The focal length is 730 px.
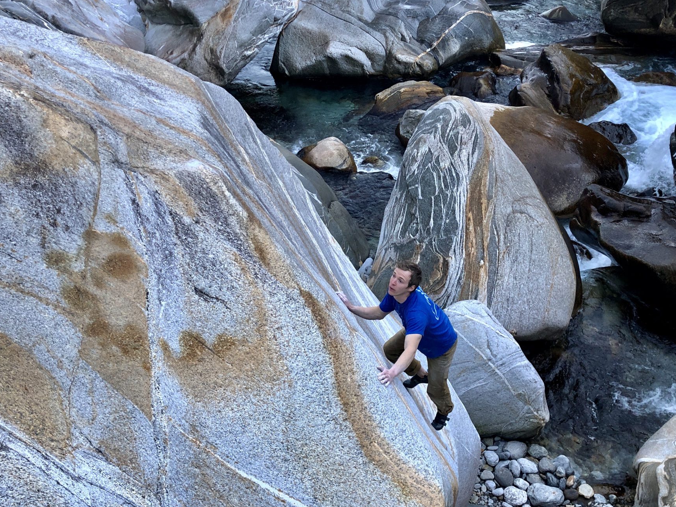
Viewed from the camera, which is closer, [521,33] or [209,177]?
[209,177]

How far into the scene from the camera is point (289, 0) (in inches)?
462

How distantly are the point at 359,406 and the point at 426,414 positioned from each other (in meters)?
0.79

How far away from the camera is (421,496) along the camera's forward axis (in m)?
4.10

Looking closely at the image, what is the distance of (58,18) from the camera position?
35.4 feet

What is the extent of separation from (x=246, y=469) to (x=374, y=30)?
1038 centimetres

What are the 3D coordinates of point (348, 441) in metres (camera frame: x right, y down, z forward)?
(0.06, 1.05, 4.07)

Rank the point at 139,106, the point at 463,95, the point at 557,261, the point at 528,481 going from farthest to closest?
the point at 463,95 > the point at 557,261 > the point at 528,481 > the point at 139,106

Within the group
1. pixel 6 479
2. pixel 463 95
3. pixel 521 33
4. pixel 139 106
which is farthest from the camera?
pixel 521 33

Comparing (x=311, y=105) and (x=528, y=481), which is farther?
(x=311, y=105)

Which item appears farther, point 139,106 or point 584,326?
point 584,326

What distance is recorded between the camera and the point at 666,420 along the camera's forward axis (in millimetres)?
6886

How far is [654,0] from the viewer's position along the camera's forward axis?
1281 cm

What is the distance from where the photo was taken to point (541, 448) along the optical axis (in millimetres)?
6576

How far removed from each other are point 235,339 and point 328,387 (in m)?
0.58

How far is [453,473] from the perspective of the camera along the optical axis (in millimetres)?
4626

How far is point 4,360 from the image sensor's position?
3.64 metres

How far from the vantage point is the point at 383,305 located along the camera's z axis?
4.44 m

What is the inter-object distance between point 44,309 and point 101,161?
0.82 m

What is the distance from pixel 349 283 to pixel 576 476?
2933mm

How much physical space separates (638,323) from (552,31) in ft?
27.6

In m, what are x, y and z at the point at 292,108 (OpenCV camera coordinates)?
(-0.78, -2.48, 12.47)

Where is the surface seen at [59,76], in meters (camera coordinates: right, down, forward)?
(-1.55, -0.98, 4.13)
